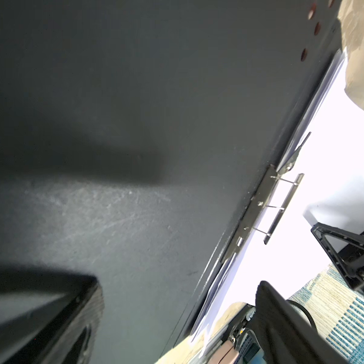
How far is the metal clip at <258, 203> from the end of the gripper fingers? A rough figure will do.
Answer:
11 cm
